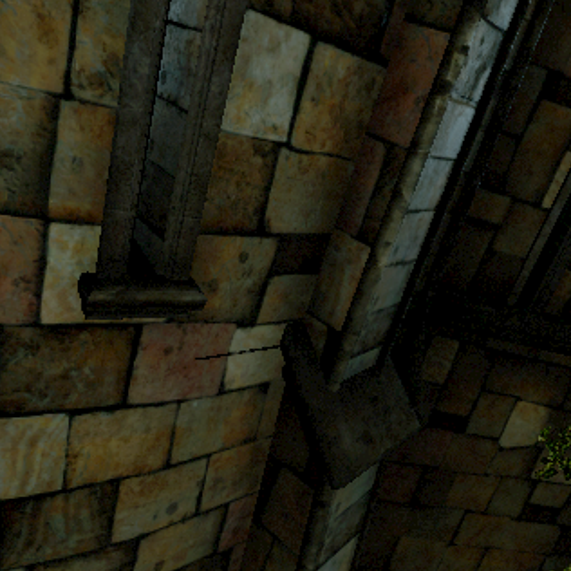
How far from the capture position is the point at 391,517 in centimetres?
559

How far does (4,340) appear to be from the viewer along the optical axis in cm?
234

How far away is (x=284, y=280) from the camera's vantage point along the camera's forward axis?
3.15m

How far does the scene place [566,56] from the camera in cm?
443

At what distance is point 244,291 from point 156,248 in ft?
1.84

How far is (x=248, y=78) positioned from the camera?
8.12ft

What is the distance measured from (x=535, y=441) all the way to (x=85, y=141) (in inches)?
201

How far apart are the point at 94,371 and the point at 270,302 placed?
995mm

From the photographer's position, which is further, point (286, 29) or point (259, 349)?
point (259, 349)

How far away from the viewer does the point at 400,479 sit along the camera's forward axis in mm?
5475

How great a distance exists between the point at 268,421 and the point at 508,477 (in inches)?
133

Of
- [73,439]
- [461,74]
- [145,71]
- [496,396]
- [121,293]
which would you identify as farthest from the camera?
[496,396]

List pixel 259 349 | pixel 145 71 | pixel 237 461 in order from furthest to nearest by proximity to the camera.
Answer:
pixel 237 461, pixel 259 349, pixel 145 71

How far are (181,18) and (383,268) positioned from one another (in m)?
1.49

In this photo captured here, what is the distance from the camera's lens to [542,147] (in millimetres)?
4644

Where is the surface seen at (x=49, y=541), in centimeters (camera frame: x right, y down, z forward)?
(-119, 130, 278)

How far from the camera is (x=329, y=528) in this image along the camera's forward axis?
3.59 metres

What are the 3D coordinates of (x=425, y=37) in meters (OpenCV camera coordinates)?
(0.65, -1.11, 2.86)

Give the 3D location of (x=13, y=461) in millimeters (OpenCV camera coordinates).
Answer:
(-1225, 805, 2536)

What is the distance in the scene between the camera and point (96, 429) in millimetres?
2709

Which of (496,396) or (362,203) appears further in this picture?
(496,396)

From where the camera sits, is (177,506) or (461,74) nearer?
(461,74)

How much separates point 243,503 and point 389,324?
1528 mm
